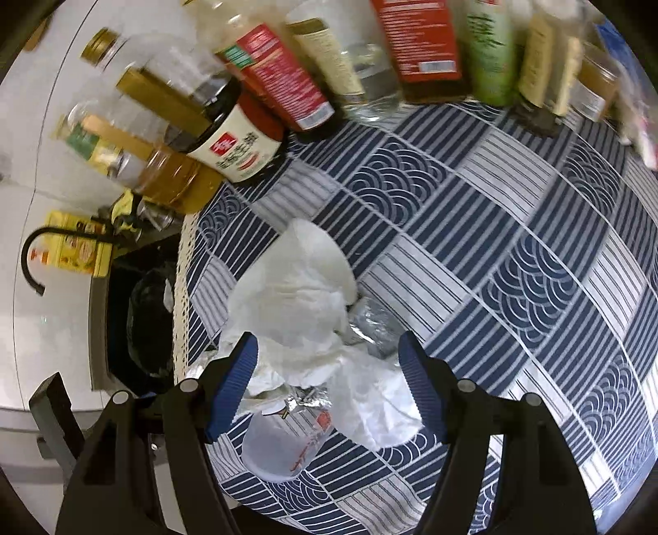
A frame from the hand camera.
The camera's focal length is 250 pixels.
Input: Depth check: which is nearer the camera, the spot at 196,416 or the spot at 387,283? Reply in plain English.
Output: Of the spot at 196,416 and the spot at 387,283, the camera is closer to the spot at 196,416.
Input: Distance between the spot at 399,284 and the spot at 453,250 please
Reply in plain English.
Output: The distance separating the spot at 399,284 and the spot at 453,250 is roughly 5.0 centimetres.
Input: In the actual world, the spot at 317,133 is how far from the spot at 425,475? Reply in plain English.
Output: The real-world distance between the spot at 317,133 and the spot at 425,475 is approximately 34.1 centimetres.
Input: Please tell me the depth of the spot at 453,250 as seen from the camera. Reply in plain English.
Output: The photo places the spot at 453,250 at a depth of 17.7 centimetres.
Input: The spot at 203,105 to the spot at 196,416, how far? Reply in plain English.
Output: From the spot at 203,105 to the spot at 196,416 it is 23.6 centimetres.
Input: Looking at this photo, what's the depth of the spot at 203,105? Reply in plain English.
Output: In this image, the depth of the spot at 203,105 is roughly 17.3 centimetres.
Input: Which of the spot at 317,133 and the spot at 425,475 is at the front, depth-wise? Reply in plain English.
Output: Measured from the camera, the closer of the spot at 317,133 and the spot at 425,475 is the spot at 425,475.
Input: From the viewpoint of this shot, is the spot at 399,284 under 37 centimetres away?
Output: yes
